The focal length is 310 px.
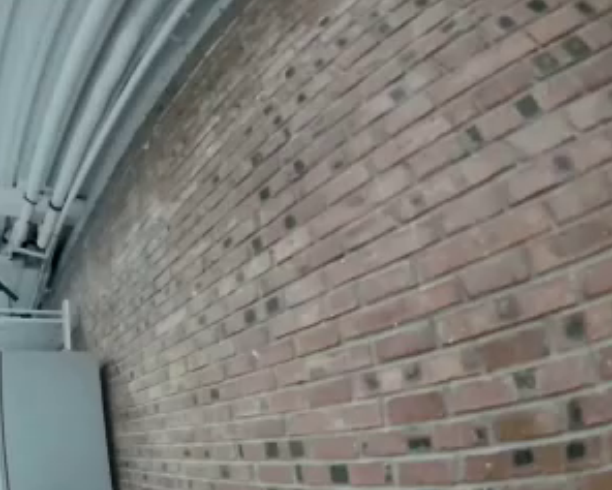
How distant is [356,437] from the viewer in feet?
1.961

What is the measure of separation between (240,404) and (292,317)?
0.289 meters

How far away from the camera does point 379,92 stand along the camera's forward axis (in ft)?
2.568

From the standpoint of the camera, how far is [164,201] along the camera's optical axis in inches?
48.99

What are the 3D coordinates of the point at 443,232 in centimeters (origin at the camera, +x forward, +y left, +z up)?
(63.3, -25.5, 3.1)

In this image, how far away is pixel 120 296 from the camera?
134.2 cm

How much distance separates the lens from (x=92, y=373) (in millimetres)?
1186

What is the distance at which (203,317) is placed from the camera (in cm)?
95.1

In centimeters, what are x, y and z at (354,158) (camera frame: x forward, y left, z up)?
(77.9, -11.3, 19.5)

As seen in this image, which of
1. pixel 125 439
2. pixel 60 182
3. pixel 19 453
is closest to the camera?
pixel 19 453

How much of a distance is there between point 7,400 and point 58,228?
136.0 cm

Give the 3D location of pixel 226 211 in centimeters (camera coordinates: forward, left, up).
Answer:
(99.8, 24.0, 11.0)

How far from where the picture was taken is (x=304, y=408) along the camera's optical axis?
67.9 cm

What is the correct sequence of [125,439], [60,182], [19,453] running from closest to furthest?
[19,453] < [125,439] < [60,182]

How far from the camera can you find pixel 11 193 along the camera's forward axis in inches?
66.41

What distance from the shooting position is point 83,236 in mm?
1890

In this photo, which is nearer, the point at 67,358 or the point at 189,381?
the point at 189,381

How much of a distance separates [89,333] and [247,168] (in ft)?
4.727

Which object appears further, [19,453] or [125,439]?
[125,439]

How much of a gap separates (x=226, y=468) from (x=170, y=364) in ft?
1.442

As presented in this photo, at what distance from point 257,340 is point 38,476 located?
115.8cm

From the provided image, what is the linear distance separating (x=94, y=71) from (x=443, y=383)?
1975mm

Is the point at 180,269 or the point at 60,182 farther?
the point at 60,182
